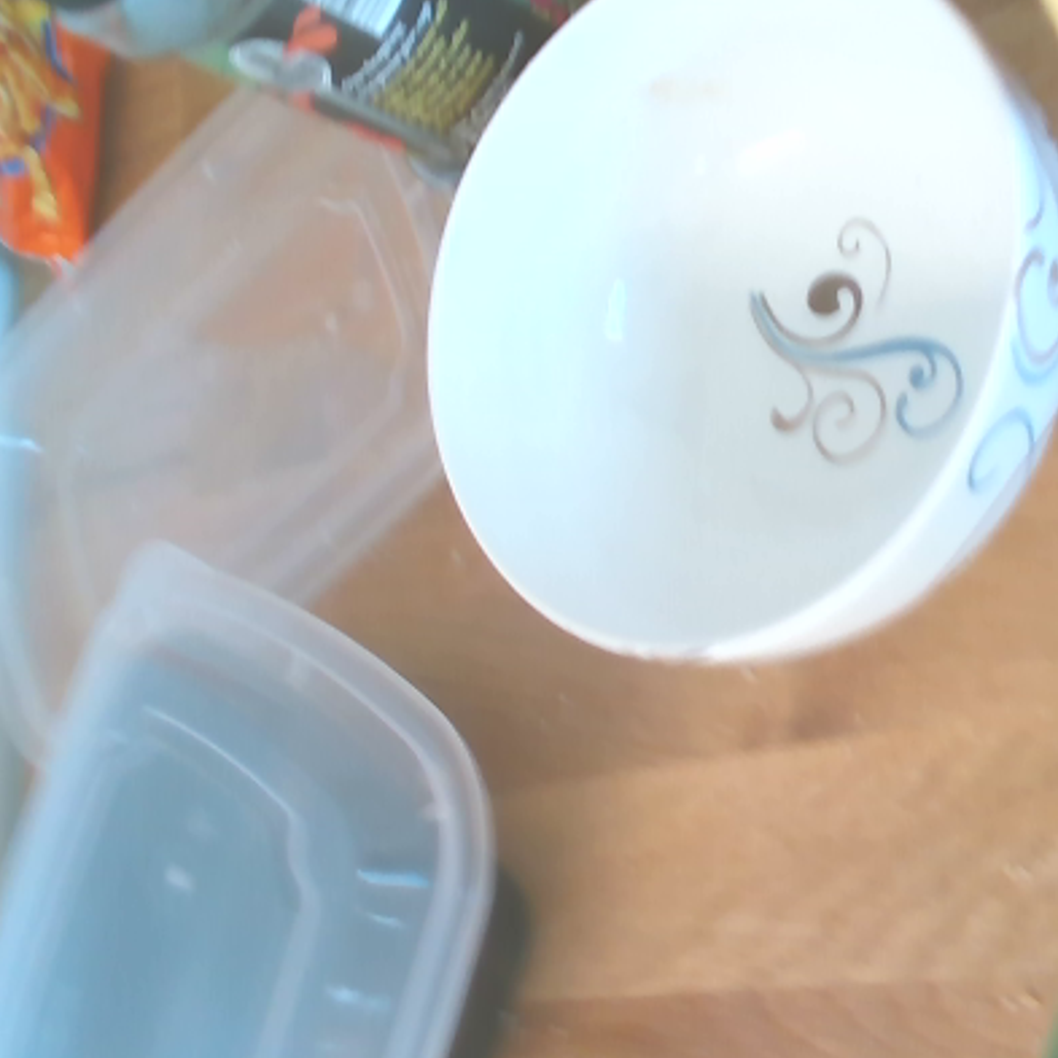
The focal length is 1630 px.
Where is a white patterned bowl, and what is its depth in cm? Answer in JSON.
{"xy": [744, 294], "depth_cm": 36.7}
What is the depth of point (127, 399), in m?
0.527
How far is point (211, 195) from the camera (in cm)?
50.8
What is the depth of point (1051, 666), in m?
0.324
